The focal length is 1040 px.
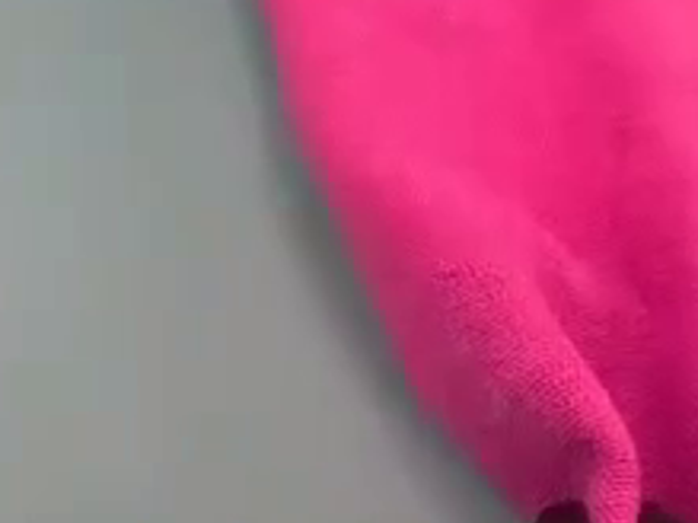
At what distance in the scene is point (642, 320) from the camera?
0.130 metres

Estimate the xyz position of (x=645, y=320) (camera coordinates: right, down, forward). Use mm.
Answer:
(38, 8, 130)

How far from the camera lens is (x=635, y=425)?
0.401 feet

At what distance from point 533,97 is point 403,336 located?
0.045 meters

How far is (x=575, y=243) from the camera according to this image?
0.450 feet

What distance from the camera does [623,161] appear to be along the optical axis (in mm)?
143

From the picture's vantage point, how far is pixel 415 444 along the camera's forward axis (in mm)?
122

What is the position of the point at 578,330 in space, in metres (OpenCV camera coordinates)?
(0.029, 0.009, 0.129)

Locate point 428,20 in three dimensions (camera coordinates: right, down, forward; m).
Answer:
(0.013, -0.036, 0.162)

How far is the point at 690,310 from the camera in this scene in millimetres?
127

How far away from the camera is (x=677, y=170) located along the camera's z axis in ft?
0.461

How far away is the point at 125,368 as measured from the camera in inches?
4.99

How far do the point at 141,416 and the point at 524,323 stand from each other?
0.046m

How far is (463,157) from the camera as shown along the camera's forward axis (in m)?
0.145
